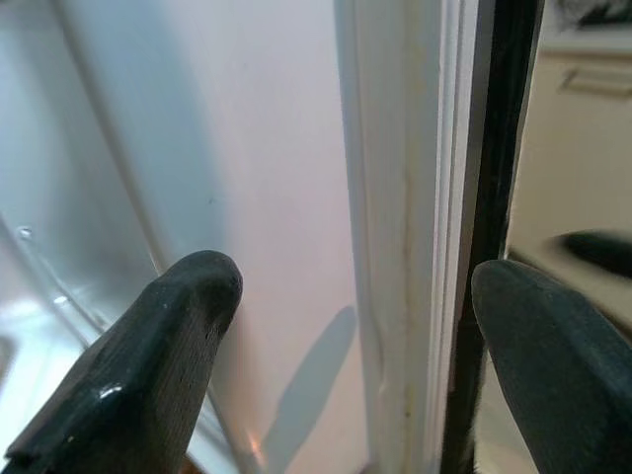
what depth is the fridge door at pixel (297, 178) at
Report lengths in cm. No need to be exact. 13 centimetres
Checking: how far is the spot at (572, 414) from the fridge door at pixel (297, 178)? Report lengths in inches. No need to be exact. 4 inches
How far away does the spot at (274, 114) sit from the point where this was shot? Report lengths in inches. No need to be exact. 5 inches
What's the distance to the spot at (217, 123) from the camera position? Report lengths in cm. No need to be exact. 12 centimetres
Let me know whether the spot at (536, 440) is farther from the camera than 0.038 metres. yes
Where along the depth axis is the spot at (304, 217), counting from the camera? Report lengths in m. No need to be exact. 0.13 metres
